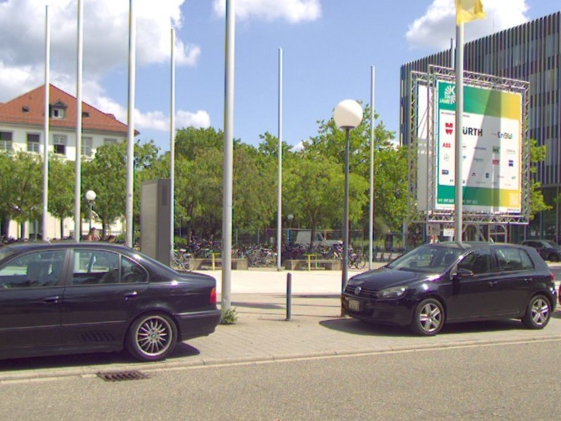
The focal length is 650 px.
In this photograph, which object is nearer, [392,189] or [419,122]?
[419,122]

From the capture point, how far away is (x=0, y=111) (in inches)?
2321

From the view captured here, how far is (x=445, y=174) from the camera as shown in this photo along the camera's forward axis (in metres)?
16.1

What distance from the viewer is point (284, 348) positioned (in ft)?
28.4

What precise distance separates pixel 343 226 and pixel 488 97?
6798 millimetres

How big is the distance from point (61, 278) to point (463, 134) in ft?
39.0

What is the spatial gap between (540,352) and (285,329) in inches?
142

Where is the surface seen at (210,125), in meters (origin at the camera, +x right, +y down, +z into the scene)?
(-8.68, -9.95, 79.02)

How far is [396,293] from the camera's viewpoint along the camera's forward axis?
10.6m

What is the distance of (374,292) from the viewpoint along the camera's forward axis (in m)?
10.7

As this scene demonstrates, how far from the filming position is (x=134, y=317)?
7700mm

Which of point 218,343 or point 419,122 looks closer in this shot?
point 218,343

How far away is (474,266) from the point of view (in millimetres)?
11769

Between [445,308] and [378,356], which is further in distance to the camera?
[445,308]

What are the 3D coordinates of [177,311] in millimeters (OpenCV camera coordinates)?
(-1305, 1230, 8046)

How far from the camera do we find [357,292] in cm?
1091

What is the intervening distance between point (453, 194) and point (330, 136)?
39.3m

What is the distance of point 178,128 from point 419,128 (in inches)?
2477

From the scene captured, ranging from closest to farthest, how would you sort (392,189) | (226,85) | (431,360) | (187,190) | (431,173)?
1. (431,360)
2. (226,85)
3. (431,173)
4. (187,190)
5. (392,189)

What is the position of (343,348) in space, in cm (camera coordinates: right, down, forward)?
(85, 183, 898)

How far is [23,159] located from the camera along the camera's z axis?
27.2 metres

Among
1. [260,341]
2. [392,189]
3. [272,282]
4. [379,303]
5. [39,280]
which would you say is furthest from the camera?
[392,189]

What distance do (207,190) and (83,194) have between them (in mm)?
6304
